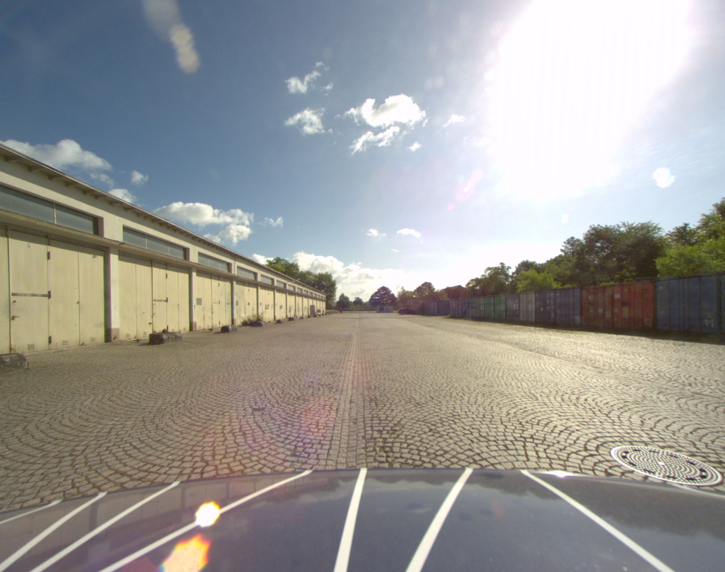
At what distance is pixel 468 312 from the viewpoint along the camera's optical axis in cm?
3947

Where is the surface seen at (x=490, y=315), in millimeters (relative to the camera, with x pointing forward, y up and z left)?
(33142, -3296, -13669)

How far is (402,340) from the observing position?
48.5ft

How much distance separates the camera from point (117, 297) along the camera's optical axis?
12.6m

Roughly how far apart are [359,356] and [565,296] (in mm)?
17979

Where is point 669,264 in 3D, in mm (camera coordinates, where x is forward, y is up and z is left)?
(19703, 1272, -19284)

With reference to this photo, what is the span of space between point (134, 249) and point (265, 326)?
11732mm

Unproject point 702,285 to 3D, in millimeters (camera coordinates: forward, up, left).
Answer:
(12950, -34, -14128)

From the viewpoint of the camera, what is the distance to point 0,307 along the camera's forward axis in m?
8.53

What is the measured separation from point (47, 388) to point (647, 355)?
49.6ft

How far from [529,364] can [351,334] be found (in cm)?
1165

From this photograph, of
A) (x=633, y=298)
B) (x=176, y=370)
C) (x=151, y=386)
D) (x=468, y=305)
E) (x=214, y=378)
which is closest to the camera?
(x=151, y=386)

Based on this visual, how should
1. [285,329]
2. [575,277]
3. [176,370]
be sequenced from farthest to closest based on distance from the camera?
[575,277]
[285,329]
[176,370]

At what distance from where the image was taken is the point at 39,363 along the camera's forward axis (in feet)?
27.8

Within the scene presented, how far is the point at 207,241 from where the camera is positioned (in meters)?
19.3

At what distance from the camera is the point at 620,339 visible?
13.1 meters

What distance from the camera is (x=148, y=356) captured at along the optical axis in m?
9.68

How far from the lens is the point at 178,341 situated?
1252 cm

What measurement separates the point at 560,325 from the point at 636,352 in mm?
13131

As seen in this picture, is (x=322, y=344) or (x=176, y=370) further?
(x=322, y=344)

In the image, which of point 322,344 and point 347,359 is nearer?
point 347,359

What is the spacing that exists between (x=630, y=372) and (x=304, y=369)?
8059 millimetres
